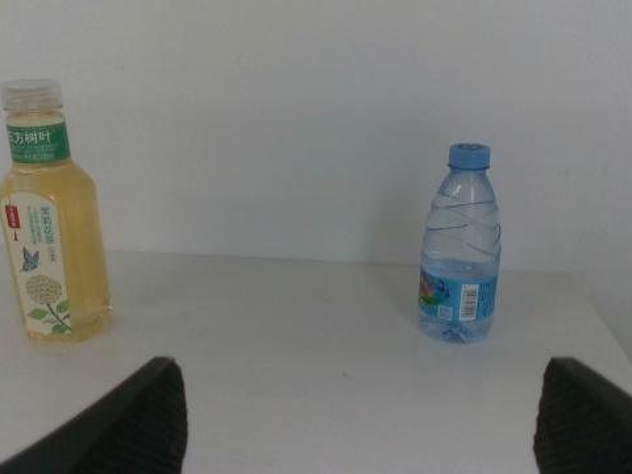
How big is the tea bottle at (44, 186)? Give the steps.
True size ≈ 20.6 cm
Edges: (29, 81), (67, 341)
Size in the image = √((67 - 29)² + (341 - 81)²) = 263 px
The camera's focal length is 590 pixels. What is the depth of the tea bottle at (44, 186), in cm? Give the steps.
Depth = focal length · true size / size in the image = 590 · 20.6 / 263 = 46.2 cm
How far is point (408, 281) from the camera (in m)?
0.628
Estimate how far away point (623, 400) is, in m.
0.095
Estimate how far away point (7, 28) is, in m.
0.604
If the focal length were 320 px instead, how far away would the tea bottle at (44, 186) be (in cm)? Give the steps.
Depth = focal length · true size / size in the image = 320 · 20.6 / 263 = 25.1 cm
